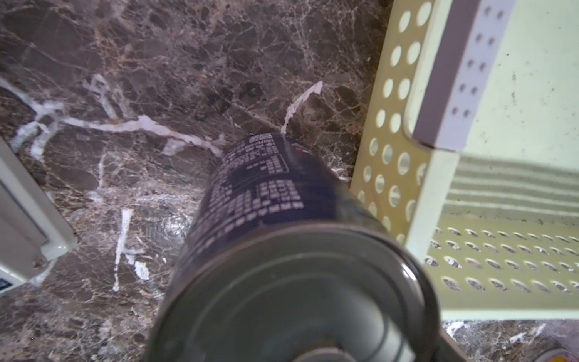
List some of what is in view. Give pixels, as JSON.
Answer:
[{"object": "dark blue can", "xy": [259, 193]}]

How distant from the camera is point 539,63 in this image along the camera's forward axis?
16.1 centimetres

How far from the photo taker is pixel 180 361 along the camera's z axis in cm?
6.2

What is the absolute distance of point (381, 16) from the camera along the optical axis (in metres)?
0.139

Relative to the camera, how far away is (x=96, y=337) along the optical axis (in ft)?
0.587

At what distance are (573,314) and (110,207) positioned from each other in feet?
0.811

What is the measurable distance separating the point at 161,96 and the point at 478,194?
22.0 cm

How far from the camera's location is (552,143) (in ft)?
0.601

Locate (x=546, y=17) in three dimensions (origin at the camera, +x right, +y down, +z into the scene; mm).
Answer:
(160, -95, 152)

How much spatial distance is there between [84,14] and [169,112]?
52mm

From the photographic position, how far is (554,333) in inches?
10.67

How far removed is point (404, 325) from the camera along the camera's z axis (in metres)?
0.068

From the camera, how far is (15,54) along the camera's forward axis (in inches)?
4.85

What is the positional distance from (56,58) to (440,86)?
6.55 inches

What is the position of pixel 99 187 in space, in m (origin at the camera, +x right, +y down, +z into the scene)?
(-0.104, 0.003, 0.148)

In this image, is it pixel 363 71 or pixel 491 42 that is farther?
pixel 363 71

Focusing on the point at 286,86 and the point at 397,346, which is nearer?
the point at 397,346

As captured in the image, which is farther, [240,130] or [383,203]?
[240,130]
